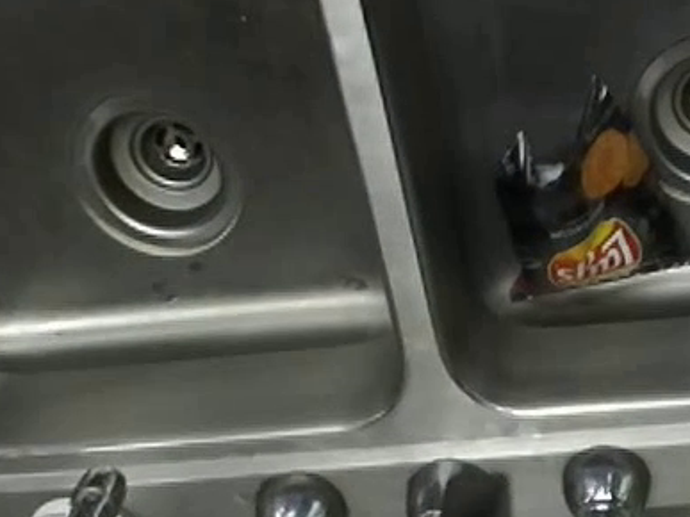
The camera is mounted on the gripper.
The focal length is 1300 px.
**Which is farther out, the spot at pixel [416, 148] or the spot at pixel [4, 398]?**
The spot at pixel [4, 398].

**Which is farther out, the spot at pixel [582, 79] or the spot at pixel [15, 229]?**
The spot at pixel [15, 229].

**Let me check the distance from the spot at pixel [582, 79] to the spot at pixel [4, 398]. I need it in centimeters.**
46.2 cm.

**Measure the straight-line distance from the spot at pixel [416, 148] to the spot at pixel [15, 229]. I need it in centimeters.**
33.0 cm.

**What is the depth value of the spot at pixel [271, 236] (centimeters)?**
93.7 cm.

